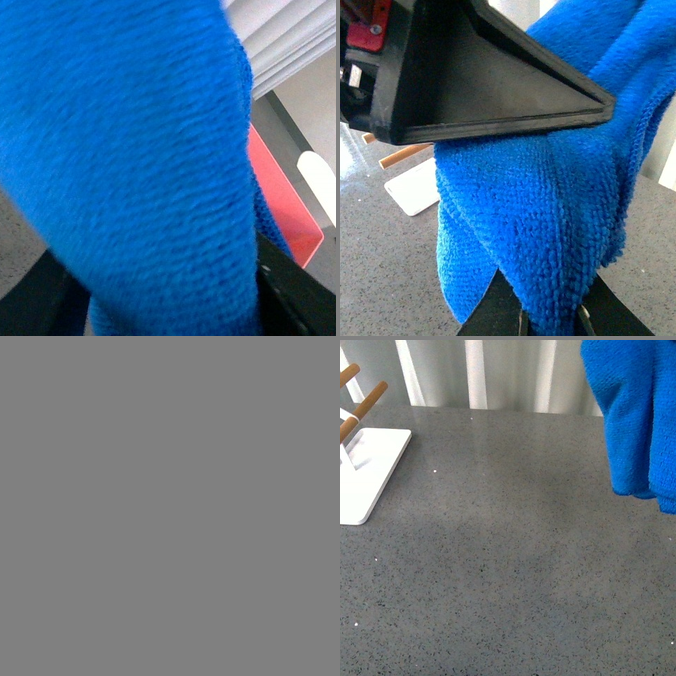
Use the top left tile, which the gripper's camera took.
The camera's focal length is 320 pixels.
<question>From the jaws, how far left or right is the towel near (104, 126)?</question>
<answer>left: 1.2 cm</answer>
